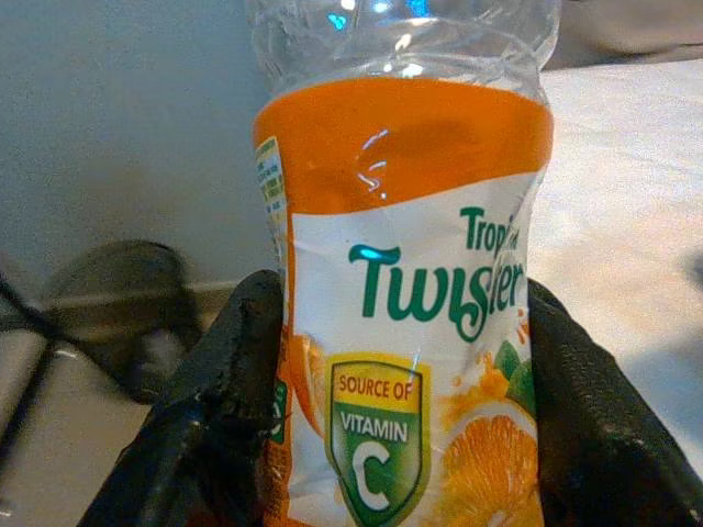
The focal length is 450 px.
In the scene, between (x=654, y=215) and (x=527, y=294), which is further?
(x=654, y=215)

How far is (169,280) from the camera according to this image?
917mm

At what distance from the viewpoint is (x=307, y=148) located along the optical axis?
0.209 ft

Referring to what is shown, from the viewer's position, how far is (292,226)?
6.7cm

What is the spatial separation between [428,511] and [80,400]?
1025mm

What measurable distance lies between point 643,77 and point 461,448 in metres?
0.587

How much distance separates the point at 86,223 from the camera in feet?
2.708

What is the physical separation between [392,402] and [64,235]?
0.952 m

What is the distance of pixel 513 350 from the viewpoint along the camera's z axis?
2.65 inches

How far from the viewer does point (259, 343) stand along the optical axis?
2.74 inches

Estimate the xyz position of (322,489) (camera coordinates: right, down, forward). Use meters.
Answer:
(-0.004, 0.033, 0.063)

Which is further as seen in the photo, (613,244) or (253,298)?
(613,244)

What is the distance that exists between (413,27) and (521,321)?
0.048m

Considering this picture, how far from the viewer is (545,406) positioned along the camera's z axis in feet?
0.222

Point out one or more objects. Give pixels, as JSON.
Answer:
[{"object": "clear bottle", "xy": [408, 286]}]

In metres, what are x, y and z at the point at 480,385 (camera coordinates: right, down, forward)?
(0.018, 0.018, 0.063)

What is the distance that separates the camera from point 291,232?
67 millimetres
